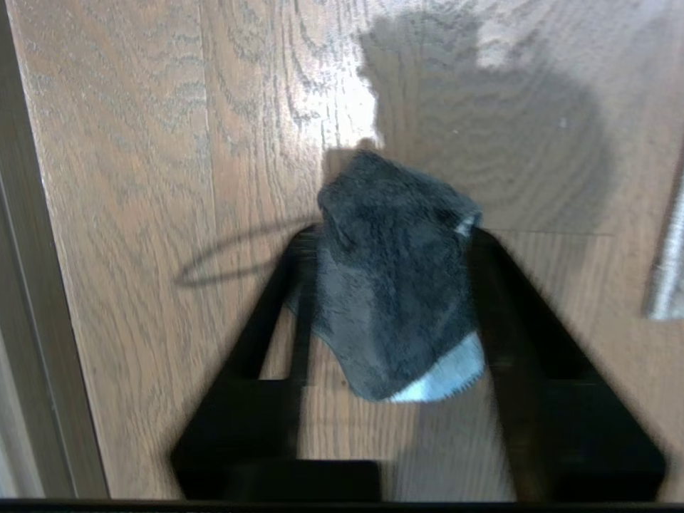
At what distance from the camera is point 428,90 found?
264mm

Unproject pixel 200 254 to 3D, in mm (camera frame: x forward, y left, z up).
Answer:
(315, 95, 1)

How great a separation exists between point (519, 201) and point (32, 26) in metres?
0.303

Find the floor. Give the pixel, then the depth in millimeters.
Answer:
(146, 178), 300 millimeters

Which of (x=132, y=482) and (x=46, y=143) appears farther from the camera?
(x=132, y=482)

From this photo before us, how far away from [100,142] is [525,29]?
10.17 inches

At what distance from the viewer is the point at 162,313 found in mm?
333

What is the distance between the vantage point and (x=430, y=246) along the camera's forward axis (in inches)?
10.09

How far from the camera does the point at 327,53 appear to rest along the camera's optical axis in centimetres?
26.3

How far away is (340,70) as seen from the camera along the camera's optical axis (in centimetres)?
26.5

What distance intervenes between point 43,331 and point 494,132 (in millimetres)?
321

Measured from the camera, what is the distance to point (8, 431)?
11.96 inches

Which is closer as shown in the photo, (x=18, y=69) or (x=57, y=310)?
(x=18, y=69)

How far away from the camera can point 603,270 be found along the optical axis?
0.946ft

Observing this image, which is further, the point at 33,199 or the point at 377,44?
the point at 33,199

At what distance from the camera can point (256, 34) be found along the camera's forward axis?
264 millimetres

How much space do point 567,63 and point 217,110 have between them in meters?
0.199

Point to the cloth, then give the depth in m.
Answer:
(395, 285), 0.260 m

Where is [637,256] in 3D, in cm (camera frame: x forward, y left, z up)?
(28.3, -18.2, 0.0)
